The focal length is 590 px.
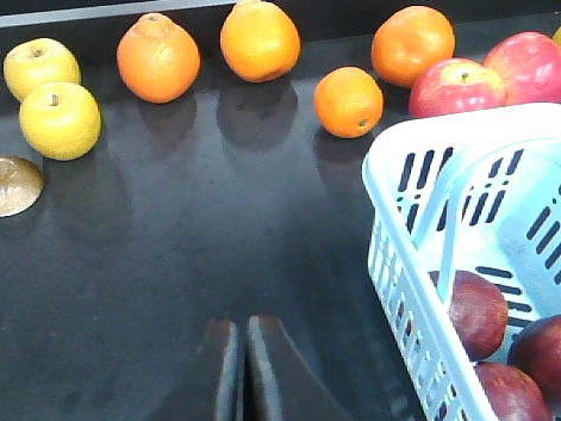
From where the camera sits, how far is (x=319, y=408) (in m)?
0.084

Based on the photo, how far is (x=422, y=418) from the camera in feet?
1.546

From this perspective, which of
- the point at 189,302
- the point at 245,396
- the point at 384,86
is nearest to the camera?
the point at 245,396

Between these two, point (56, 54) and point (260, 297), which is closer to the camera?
point (260, 297)

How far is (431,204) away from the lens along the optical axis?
1.182 ft

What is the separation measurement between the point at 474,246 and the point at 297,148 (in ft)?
0.689

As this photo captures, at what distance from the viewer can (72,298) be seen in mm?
519

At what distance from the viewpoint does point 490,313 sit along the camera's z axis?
0.459m

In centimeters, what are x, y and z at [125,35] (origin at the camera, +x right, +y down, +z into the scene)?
(-17.5, -19.8, 65.8)

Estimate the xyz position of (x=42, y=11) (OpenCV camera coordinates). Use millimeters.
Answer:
(-311, -260, 758)

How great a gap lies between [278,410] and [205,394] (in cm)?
1.1

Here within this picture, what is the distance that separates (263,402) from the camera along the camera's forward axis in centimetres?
8.6

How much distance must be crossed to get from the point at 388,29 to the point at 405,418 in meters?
0.423

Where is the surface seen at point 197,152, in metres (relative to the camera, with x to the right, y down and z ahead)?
(-0.092, -0.064, 0.644)

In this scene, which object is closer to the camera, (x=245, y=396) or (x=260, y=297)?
(x=245, y=396)

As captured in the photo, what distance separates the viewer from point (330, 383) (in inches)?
19.00

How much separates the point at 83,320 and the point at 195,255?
11.6 cm

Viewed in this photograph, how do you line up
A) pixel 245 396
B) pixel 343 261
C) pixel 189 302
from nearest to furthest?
1. pixel 245 396
2. pixel 189 302
3. pixel 343 261

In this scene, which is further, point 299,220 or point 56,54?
point 56,54

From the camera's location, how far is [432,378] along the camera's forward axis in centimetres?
42.1

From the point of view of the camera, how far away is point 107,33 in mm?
698

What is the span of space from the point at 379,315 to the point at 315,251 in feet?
0.281

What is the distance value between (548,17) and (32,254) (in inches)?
28.41
